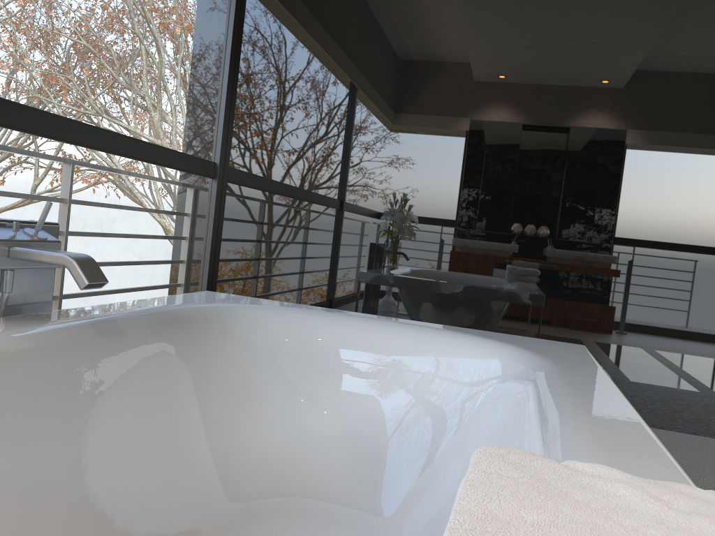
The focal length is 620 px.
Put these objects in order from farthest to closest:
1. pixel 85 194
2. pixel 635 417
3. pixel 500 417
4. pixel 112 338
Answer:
pixel 85 194 → pixel 500 417 → pixel 112 338 → pixel 635 417

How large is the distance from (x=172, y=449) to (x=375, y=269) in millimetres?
1908

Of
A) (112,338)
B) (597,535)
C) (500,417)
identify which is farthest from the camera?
(500,417)

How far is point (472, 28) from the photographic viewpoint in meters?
3.18

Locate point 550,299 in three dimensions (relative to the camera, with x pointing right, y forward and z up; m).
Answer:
(0.97, 3.11, -0.19)

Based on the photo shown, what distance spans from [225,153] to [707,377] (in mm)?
2743

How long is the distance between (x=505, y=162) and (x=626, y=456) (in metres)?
2.44

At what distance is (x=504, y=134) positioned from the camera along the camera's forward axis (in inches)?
124

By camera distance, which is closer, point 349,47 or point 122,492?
point 122,492

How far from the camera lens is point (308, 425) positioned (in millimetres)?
1877

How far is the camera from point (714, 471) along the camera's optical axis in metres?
2.45

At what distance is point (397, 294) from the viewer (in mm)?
3295

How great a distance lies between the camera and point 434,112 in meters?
3.23

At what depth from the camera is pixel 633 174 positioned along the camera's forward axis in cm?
301

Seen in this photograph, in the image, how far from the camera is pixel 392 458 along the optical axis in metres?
1.78

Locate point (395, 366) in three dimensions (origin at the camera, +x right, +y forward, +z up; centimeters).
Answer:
(12, 190, -32)

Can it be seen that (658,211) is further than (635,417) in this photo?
Yes

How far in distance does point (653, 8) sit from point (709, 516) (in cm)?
319

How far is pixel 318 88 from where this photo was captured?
3.38 m

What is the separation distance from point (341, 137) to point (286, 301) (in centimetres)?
95

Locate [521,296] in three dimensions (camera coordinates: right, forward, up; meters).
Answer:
(0.83, 3.14, -0.17)

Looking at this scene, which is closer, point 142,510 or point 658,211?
point 142,510

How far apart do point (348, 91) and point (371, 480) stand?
2217 millimetres
